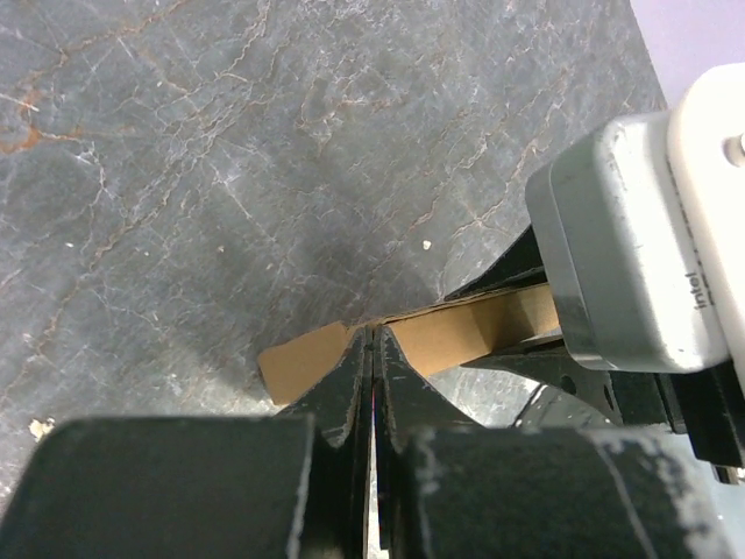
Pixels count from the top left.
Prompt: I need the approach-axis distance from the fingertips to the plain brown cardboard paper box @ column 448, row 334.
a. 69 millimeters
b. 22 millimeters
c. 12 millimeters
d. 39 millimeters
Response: b. 22 millimeters

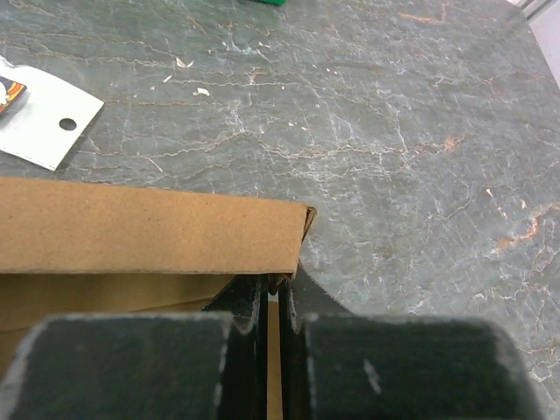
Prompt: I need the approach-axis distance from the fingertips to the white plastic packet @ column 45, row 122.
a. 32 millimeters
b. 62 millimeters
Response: b. 62 millimeters

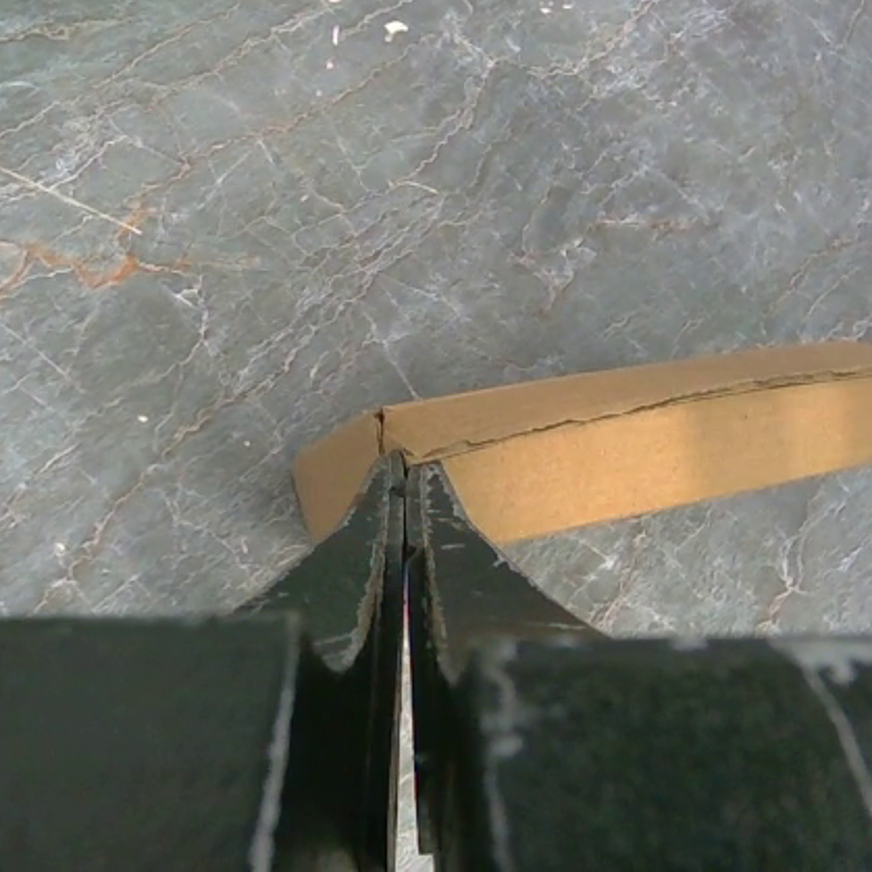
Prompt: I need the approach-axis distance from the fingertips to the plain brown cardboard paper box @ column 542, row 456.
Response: 8 millimeters.

